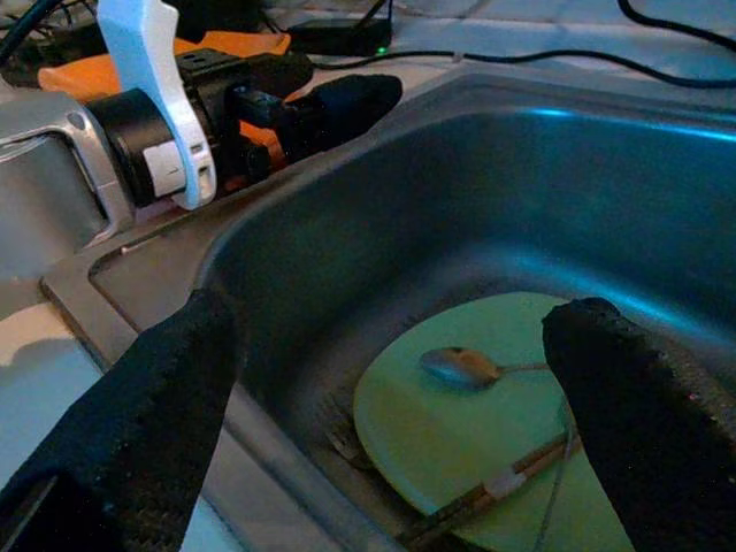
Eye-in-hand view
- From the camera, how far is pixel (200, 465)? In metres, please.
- 0.08 metres
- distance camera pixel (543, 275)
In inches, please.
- 17 inches
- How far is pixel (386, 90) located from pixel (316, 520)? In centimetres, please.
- 20 centimetres
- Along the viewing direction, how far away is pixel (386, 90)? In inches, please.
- 10 inches
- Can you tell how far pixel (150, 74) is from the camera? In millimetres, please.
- 183 millimetres
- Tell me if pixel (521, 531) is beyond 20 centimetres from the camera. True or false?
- true
